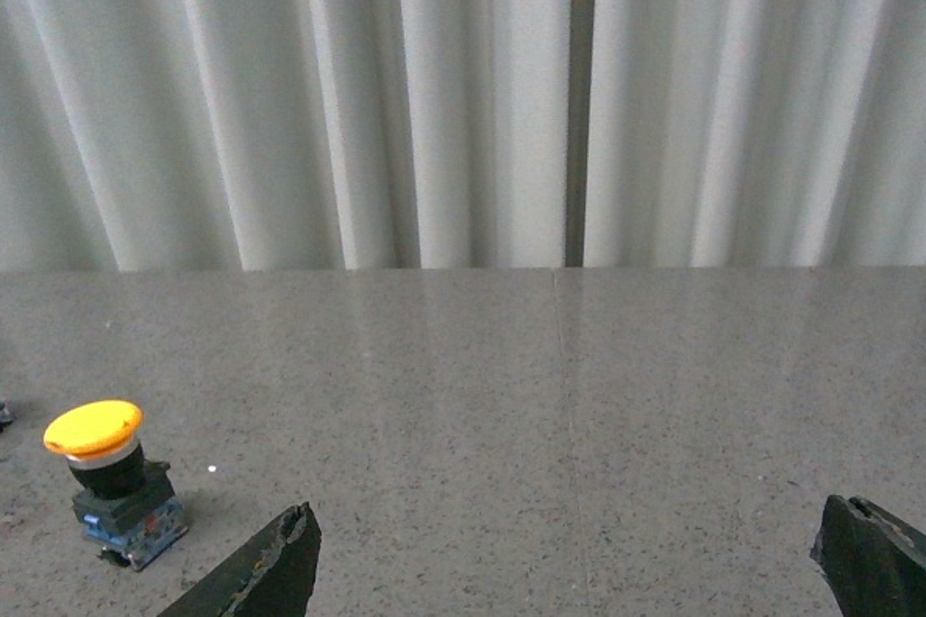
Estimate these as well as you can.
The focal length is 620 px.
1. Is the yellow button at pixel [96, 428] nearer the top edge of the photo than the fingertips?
yes
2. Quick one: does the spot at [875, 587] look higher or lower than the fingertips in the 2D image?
lower
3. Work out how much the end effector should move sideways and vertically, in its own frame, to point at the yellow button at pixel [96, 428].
left by 7.5 inches; down by 3.5 inches
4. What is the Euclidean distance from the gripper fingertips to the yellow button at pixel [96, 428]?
10.3 inches
